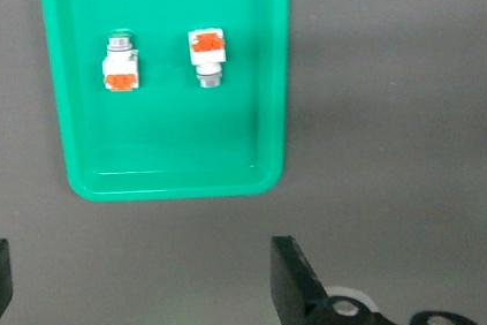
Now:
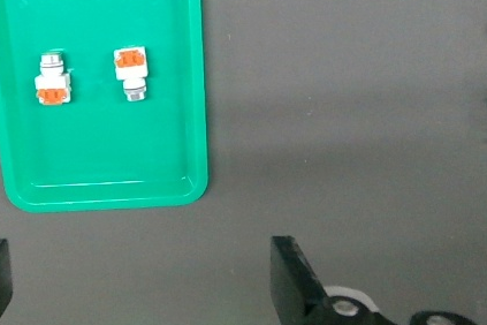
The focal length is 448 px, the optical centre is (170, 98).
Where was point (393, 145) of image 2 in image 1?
[477, 133]
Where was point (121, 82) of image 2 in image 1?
[195, 67]
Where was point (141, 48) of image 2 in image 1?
[218, 31]
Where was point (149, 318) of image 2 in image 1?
[209, 303]
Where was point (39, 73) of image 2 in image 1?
[106, 56]
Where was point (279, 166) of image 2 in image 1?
[354, 154]
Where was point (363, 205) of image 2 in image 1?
[438, 193]
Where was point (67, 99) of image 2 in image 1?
[136, 85]
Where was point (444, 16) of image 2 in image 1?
out of view
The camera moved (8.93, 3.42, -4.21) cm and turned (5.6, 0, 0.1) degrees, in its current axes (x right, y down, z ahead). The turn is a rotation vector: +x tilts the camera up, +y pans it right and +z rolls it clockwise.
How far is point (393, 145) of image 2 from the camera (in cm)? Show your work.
Same point in image 1: (477, 133)
Lens distortion: small
Corrected for the turn = (477, 133) rotated by (-5.6, 0, -0.1) degrees = (481, 177)
Shift in x = 481 - 393 = 88 px
Pixels from centre = 481 - 170 = 311 px
Depth = (focal length * move right - pixels from centre * move ahead) / shift = (448 * 8.93 - 311 * (-4.21)) / 88 = (4000.64 - (-1309.31)) / 88 = 5309.95 / 88 = 60.3 cm
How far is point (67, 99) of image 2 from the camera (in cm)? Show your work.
Same point in image 1: (136, 85)
Lens distortion: small
Corrected for the turn = (136, 85) rotated by (-5.6, 0, -0.1) degrees = (136, 129)
Shift in x = 136 - 67 = 69 px
Pixels from centre = 136 - 170 = -34 px
Depth = (focal length * move right - pixels from centre * move ahead) / shift = (448 * 8.93 - (-34) * (-4.21)) / 69 = (4000.64 - 143.14) / 69 = 3857.5 / 69 = 55.9 cm
